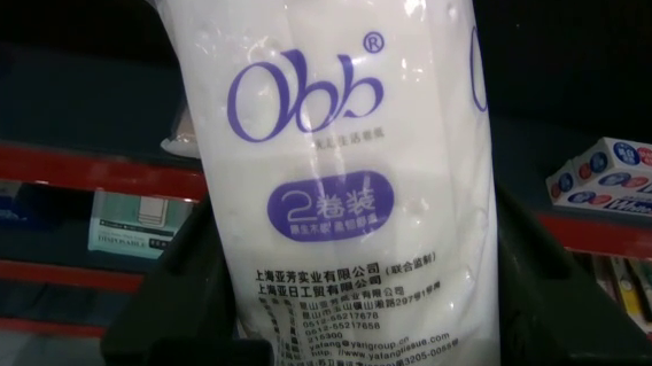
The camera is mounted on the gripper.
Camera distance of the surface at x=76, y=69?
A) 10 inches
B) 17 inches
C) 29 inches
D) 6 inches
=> B
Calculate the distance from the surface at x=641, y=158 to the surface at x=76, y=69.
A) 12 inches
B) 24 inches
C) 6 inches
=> B
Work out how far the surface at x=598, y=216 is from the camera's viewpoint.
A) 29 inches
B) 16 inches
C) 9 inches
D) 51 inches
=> B
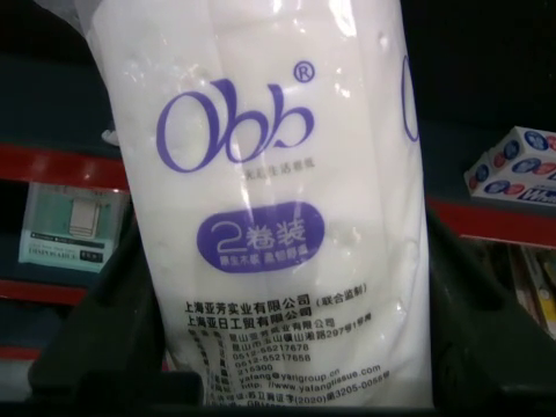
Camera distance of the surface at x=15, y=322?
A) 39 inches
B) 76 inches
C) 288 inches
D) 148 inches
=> A
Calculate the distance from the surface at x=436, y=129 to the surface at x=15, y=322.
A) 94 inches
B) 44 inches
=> B
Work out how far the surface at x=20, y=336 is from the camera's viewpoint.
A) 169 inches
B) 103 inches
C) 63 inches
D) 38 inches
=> D
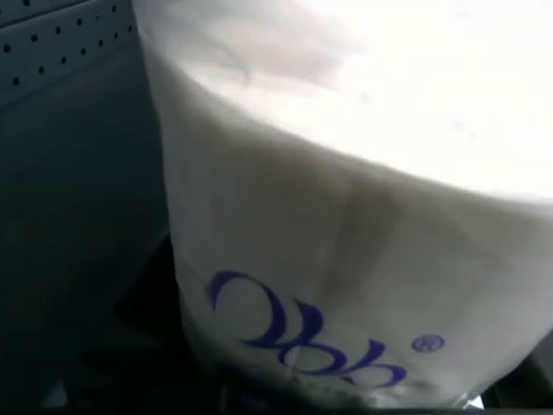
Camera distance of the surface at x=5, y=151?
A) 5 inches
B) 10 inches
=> B
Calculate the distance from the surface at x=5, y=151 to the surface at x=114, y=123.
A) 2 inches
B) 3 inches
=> B
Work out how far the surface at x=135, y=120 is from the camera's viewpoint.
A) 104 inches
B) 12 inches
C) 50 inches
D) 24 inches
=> B
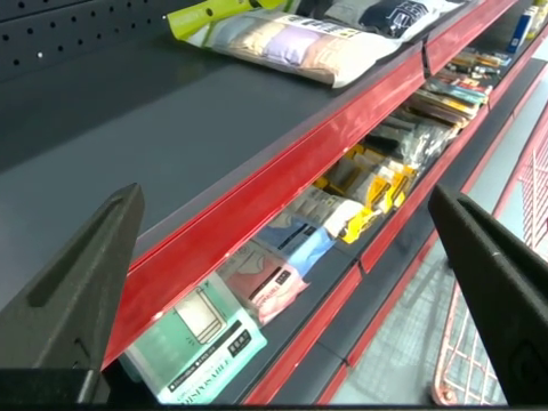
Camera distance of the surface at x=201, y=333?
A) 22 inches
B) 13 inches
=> A
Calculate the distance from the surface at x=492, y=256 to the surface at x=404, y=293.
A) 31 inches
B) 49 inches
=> B
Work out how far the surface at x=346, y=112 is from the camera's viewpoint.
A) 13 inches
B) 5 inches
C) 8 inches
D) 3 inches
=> A
